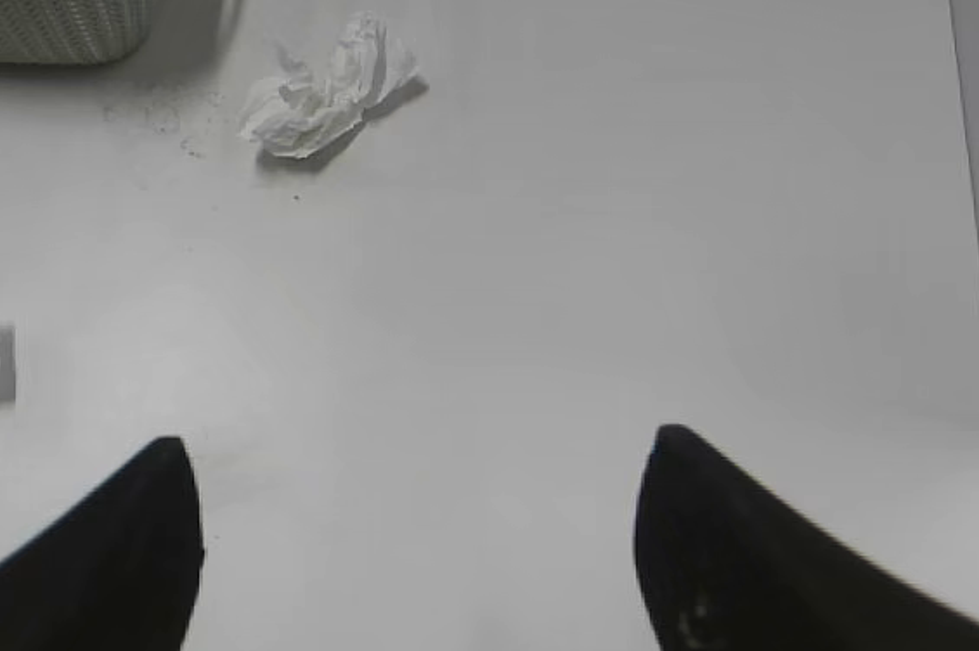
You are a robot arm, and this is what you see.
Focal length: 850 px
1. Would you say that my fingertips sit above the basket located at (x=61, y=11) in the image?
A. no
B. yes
A
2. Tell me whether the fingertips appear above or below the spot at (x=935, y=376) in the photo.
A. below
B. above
A
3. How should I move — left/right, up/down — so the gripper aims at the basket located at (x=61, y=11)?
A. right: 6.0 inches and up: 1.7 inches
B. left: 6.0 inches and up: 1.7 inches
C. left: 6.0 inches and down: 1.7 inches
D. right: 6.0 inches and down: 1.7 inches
B
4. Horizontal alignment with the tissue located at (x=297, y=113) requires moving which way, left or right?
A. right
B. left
B
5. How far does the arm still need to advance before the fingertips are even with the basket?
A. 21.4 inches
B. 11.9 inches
B
